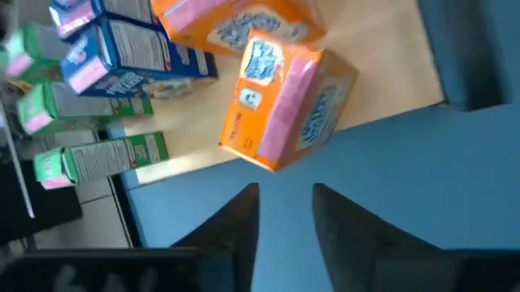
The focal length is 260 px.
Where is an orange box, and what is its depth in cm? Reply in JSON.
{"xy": [295, 83], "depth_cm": 13.2}
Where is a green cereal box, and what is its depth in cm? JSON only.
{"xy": [36, 49], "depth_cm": 26.3}
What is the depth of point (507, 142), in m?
0.22
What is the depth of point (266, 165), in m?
0.15
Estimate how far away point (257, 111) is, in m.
0.14
